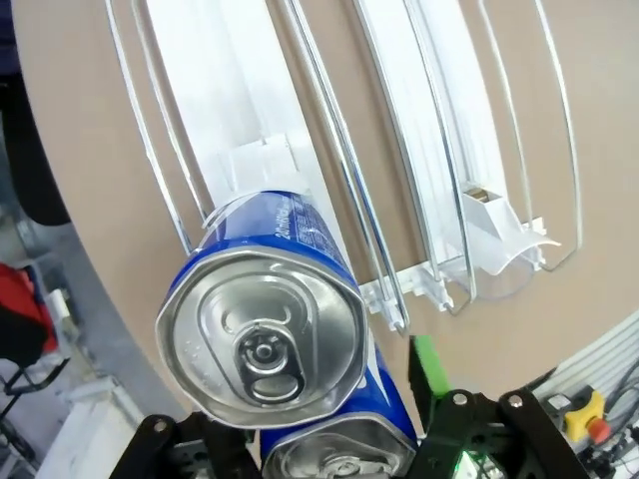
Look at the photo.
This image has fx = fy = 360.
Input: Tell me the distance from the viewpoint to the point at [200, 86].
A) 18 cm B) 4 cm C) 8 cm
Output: A) 18 cm
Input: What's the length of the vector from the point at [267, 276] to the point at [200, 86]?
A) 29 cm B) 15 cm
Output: B) 15 cm
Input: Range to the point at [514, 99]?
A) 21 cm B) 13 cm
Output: A) 21 cm
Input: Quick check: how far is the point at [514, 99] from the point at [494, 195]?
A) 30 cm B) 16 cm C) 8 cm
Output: C) 8 cm
